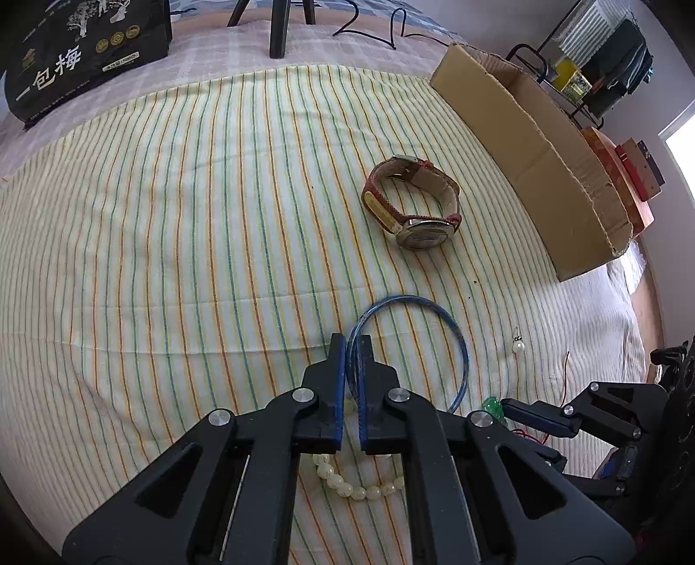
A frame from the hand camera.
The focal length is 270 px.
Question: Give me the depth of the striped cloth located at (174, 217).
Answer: 11.8cm

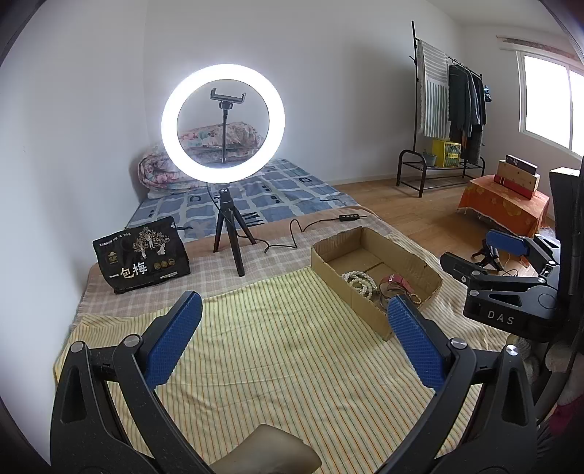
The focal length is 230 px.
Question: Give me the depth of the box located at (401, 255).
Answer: 46.6cm

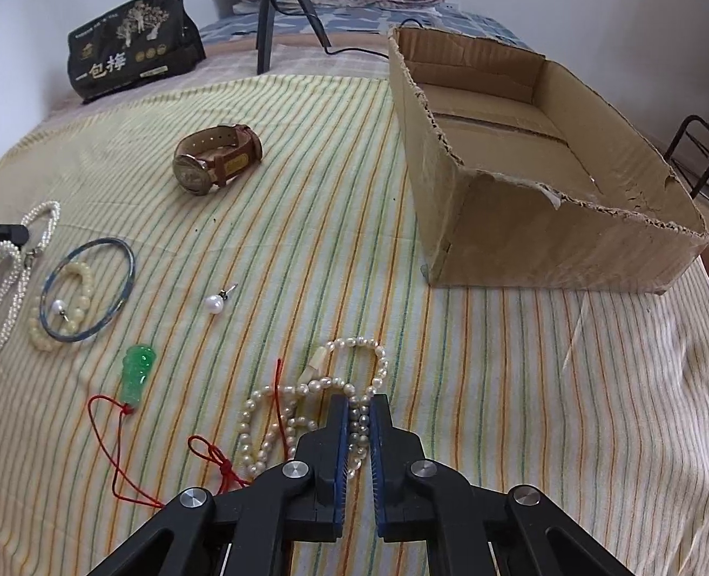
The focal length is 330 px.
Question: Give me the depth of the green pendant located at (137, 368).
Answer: 12.2cm

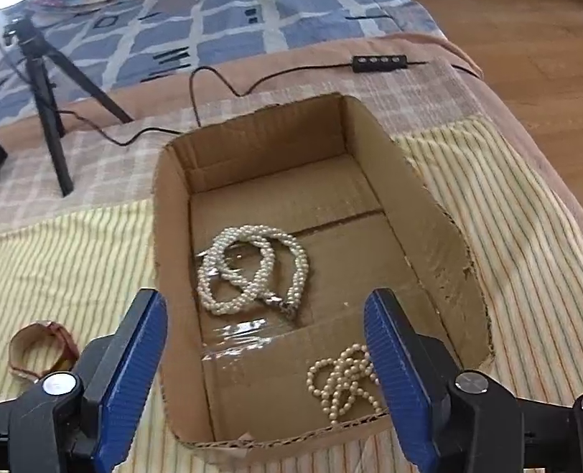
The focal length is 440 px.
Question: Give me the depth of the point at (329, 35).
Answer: 61.7cm

